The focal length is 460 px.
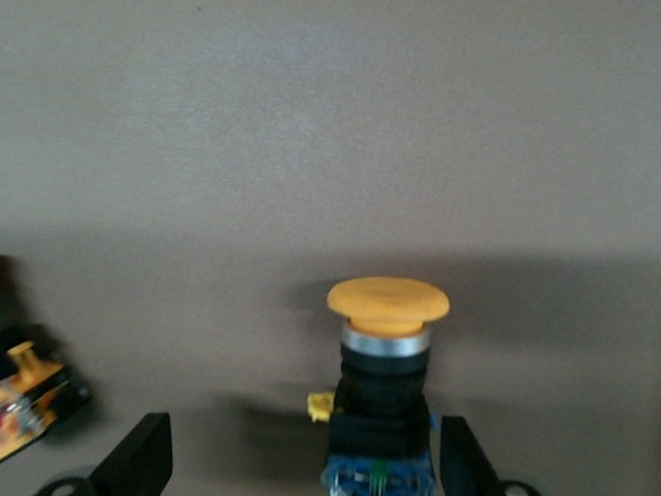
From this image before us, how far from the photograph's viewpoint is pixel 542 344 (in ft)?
0.53

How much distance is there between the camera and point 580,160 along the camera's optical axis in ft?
0.51

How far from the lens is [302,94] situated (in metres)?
0.16

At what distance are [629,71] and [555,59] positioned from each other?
0.95 inches

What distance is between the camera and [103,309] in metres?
0.18

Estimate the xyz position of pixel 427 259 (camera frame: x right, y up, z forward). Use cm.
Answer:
(3.5, -0.4, 16.3)

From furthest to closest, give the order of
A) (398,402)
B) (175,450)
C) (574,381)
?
1. (175,450)
2. (574,381)
3. (398,402)

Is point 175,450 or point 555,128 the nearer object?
point 555,128

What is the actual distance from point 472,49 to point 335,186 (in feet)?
0.22

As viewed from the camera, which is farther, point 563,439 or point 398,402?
point 563,439

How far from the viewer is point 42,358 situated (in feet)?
0.58

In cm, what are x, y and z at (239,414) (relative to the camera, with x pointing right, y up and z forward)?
(-3.5, -6.5, 17.7)

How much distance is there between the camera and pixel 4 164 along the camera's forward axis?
0.18m

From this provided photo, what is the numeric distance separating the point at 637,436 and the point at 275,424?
133mm

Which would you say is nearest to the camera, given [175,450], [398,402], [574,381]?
[398,402]

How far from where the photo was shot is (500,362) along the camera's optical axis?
163 millimetres

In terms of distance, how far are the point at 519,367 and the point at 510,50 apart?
0.361 ft

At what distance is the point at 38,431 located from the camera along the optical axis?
15.6 cm

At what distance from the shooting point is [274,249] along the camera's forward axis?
170mm

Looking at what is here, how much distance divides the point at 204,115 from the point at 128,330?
0.09 m

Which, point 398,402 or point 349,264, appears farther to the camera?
point 349,264

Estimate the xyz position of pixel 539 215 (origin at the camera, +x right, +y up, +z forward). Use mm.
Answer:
(72, 11, 157)

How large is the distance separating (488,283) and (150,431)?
120mm
